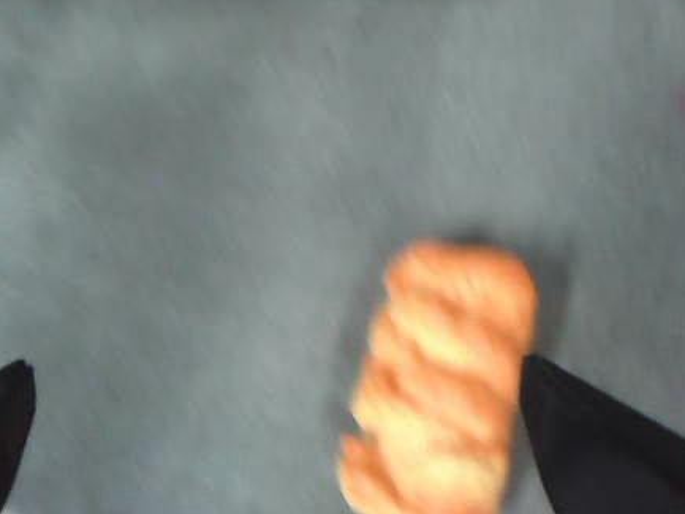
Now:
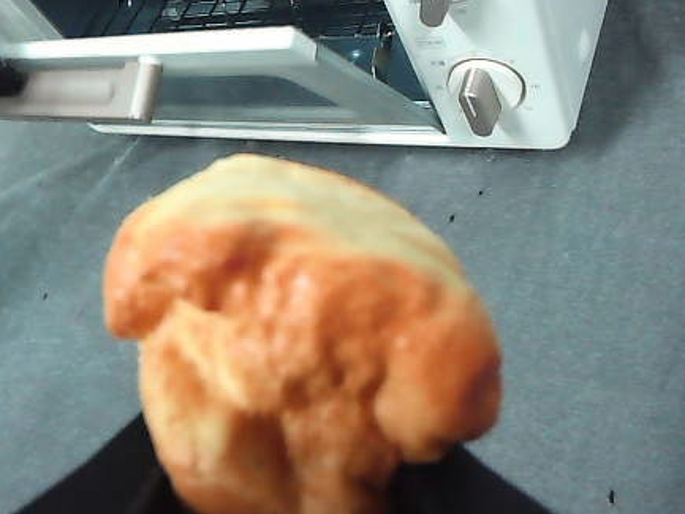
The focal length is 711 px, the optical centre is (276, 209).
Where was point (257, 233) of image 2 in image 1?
moved
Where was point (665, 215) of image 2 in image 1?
[557, 57]
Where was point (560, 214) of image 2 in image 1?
[446, 54]
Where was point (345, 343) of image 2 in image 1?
moved
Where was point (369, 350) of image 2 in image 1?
moved
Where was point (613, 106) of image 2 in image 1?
out of view
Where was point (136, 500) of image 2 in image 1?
on the gripper
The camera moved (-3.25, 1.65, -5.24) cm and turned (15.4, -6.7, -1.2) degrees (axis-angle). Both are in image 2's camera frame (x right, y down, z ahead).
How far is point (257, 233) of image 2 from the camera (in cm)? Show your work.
Same point in image 1: it moved, so can't triangulate
Estimated depth ≈ 8.2 cm
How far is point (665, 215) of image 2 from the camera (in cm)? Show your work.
Same point in image 1: (557, 57)
Lens distortion: small
Corrected for the turn = (557, 57) rotated by (-15.4, 6.7, 1.2) degrees = (653, 255)
Disparity in y = 255 - 215 = 40 px
Pixels from centre = 255 - 209 = 46 px
Depth = (focal length · move down - pixels from centre · move ahead) / disparity = (711 · 1.65 - 46 · (-5.24)) / 40 = (1173.15 - (-241.04)) / 40 = 1414.19 / 40 = 35.4 cm
